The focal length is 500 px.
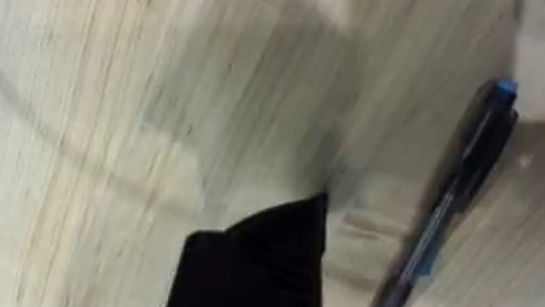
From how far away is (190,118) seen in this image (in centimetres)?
19.2

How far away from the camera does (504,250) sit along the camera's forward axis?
8.24 inches

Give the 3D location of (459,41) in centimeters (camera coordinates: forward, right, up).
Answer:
(17.0, 6.5, 3.9)

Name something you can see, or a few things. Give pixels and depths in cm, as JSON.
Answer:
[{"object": "pen", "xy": [443, 212], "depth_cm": 19.4}]

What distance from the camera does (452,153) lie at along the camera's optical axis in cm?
19.0

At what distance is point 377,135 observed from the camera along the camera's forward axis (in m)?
0.189

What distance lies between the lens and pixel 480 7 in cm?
16.4

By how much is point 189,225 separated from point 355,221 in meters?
0.071

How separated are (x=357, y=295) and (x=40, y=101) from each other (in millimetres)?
154

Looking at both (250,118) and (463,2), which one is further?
(250,118)

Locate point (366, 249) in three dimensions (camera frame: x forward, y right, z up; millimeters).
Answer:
(214, 42, -42)

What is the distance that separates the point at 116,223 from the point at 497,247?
165 millimetres

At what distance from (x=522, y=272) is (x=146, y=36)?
0.186m

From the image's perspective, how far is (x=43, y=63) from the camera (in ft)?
0.614

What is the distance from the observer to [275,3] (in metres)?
0.170

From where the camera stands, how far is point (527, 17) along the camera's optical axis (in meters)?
0.164

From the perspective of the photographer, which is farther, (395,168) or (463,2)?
(395,168)
